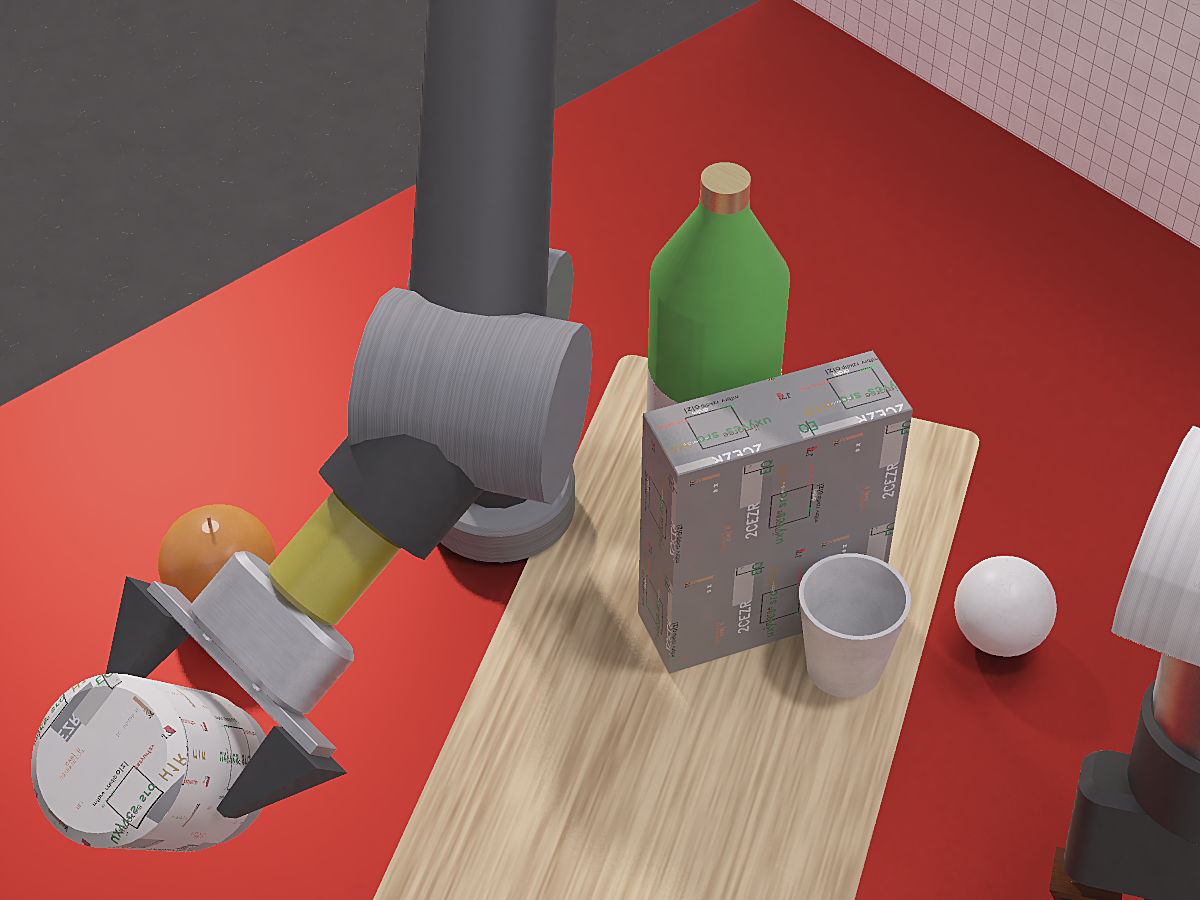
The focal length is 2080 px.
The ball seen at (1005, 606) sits 4.4 ft from the camera.
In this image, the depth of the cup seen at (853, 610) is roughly 4.5 ft.
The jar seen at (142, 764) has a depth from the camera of 2.9 ft.
